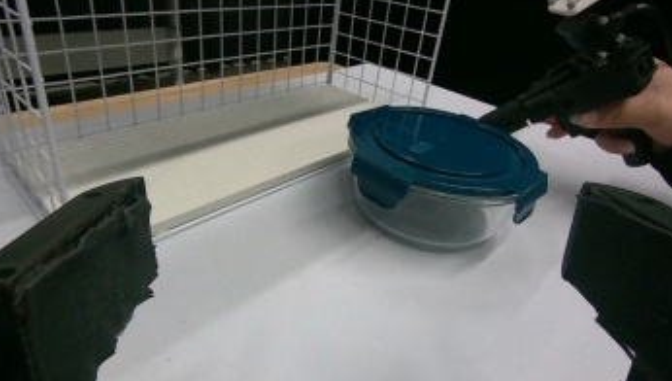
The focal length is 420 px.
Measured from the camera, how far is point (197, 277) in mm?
267

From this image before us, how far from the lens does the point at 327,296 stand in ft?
0.885

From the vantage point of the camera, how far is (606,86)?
33.5 centimetres

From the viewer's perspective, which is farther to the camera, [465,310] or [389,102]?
[389,102]

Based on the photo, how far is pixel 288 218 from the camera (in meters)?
0.337

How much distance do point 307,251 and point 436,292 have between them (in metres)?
0.092

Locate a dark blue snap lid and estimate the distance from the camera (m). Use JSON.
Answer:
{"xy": [436, 148], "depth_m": 0.353}

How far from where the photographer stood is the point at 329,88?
1.888ft

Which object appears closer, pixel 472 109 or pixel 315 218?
pixel 315 218

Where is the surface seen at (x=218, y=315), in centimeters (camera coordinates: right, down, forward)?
(-6.9, 7.3, 24.4)

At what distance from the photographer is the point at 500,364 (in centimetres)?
24.4

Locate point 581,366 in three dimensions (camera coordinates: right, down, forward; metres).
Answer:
(0.142, 0.102, 0.251)

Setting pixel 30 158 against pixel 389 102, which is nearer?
pixel 30 158

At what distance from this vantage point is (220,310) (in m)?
0.248

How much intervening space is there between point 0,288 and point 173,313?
8.04 inches

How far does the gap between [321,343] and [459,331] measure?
86 millimetres

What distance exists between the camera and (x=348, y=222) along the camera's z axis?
0.343 meters

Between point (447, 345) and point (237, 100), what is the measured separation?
1.300 feet
